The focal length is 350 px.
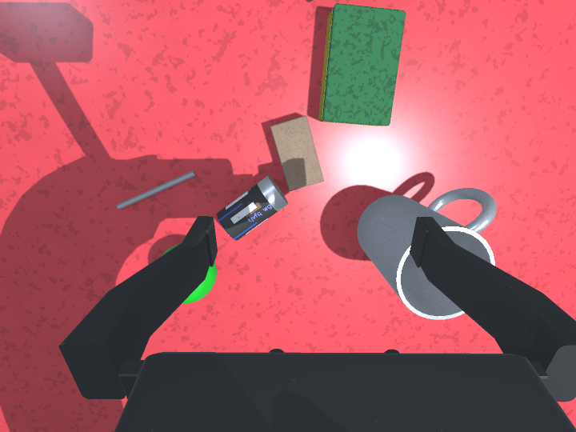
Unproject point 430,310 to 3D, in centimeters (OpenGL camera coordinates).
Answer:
(11.0, -7.3, -27.0)

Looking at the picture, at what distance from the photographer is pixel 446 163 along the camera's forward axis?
35.0cm

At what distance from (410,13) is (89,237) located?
1.218 feet

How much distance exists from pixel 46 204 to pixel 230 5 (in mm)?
254

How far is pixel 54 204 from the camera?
0.337 meters

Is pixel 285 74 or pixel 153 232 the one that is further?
pixel 153 232

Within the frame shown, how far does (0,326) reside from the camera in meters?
0.366

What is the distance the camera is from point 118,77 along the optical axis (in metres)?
0.312

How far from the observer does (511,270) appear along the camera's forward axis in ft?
1.263

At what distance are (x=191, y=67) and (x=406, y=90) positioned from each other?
0.201 m

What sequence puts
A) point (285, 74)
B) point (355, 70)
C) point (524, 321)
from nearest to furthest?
1. point (524, 321)
2. point (355, 70)
3. point (285, 74)

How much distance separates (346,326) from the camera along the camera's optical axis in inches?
15.39

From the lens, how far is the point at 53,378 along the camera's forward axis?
0.385 meters

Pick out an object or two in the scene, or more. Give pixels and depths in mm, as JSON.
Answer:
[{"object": "sponge", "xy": [361, 65], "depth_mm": 292}, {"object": "box", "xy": [297, 153], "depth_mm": 316}, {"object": "mug", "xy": [394, 240], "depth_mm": 271}, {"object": "battery", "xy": [252, 208], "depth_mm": 316}]

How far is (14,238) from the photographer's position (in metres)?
0.343

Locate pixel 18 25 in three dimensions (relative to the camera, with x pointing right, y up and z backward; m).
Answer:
(-0.230, 0.163, -0.297)

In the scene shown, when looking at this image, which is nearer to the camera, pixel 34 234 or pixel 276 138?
pixel 276 138

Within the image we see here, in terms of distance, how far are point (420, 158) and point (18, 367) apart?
0.482 meters
